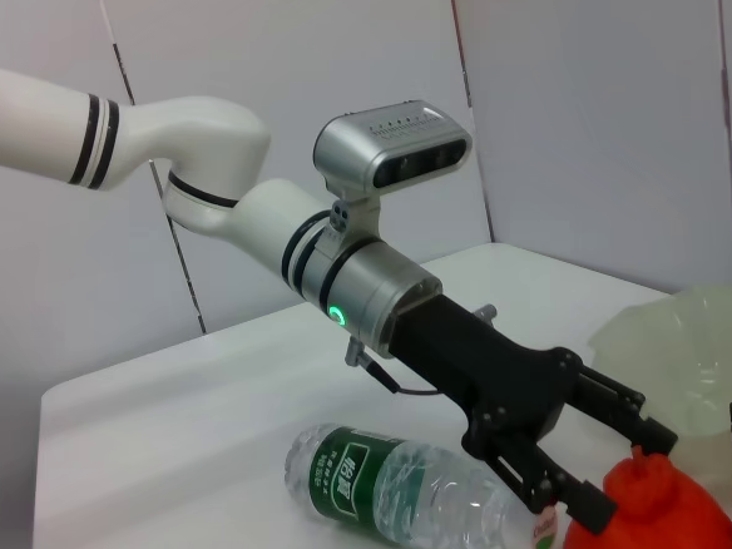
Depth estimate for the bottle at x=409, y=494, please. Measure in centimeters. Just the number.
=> 43.9
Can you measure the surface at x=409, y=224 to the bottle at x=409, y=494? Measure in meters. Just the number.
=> 0.594
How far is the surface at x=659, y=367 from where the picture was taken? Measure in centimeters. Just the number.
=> 56.7
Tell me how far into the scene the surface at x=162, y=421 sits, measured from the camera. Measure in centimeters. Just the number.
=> 72.0
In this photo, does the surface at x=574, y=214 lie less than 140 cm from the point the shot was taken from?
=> Yep
